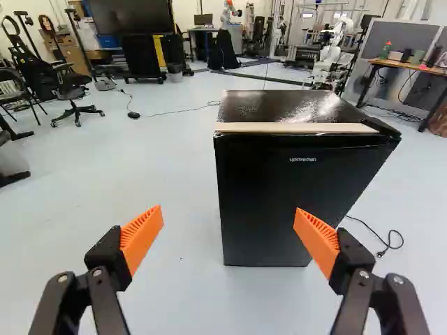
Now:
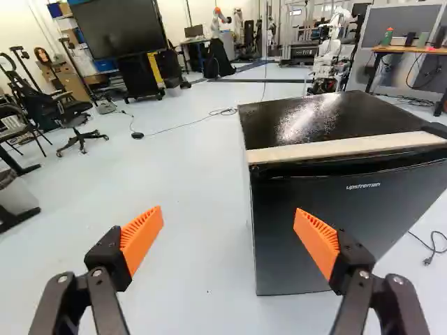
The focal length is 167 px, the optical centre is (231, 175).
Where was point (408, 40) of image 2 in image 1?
[404, 56]
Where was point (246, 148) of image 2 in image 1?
[218, 121]
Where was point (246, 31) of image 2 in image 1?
[256, 27]
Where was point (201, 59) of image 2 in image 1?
[207, 49]
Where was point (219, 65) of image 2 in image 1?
[224, 57]
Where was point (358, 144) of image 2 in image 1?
[305, 126]
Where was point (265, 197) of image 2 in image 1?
[226, 161]
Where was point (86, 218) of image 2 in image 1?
[75, 185]
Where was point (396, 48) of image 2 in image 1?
[391, 62]
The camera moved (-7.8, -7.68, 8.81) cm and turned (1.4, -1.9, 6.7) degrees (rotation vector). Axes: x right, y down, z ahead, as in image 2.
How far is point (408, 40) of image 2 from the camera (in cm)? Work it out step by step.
Match in image 1: (404, 56)
Lens distortion: too large to triangulate
Estimated depth ≈ 200.6 cm
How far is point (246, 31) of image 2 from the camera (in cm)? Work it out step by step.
Match in image 1: (256, 27)
Lens distortion: small
With the camera's turn undone = (256, 27) rotated by (-1.4, 1.9, -6.7) degrees = (244, 31)
Parallax in x = 244 - 246 = -2 px, too small to triangulate
Estimated depth ≈ 623.0 cm
